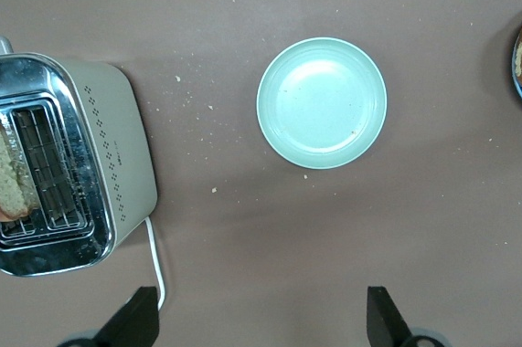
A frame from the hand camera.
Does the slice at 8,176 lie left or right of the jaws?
left

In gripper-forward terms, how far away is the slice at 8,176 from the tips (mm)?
around 214 millimetres

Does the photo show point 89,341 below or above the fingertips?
below

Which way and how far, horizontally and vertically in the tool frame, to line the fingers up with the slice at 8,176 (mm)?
left: 287 millimetres, then up: 26 millimetres

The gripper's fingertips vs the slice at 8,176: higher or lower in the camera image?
lower

